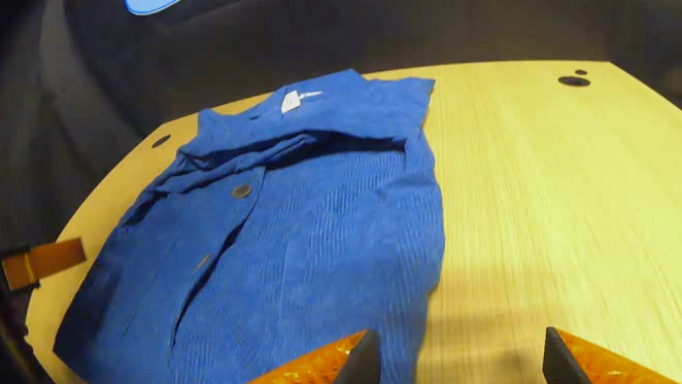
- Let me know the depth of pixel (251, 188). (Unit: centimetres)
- Pixel (251, 188) lies at roughly 34.6 centimetres from the camera.
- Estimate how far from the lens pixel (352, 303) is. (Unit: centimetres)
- From the lens, pixel (352, 303) is about 19.4 centimetres away.
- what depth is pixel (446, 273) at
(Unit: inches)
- The camera is separated from pixel (446, 273) by 7.9 inches.
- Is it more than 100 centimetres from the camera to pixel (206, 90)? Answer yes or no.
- no
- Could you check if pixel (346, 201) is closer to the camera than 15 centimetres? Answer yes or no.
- no
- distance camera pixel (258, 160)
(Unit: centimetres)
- Pixel (258, 160) appears at a camera distance of 36.6 centimetres.
